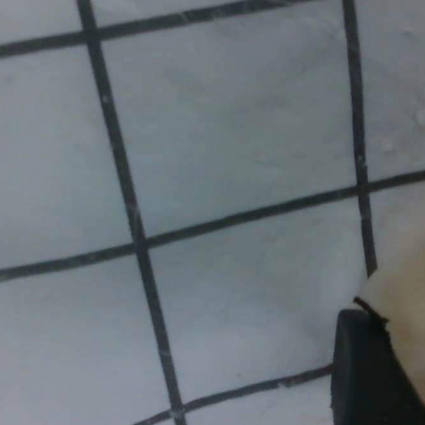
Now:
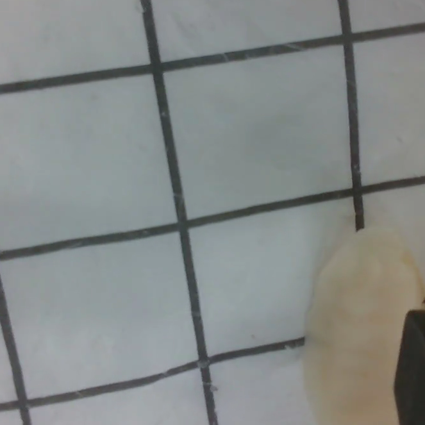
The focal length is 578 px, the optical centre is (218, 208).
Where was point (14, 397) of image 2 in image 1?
out of view
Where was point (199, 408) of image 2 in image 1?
out of view
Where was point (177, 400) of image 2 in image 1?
out of view
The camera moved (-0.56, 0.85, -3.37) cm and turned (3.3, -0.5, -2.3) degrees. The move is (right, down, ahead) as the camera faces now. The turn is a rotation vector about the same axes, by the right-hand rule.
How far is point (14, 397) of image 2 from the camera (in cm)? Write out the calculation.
Same point in image 1: out of view, so can't triangulate
Depth ≈ 14.7 cm
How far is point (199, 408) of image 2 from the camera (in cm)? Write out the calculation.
Same point in image 1: out of view, so can't triangulate
Depth ≈ 15.6 cm
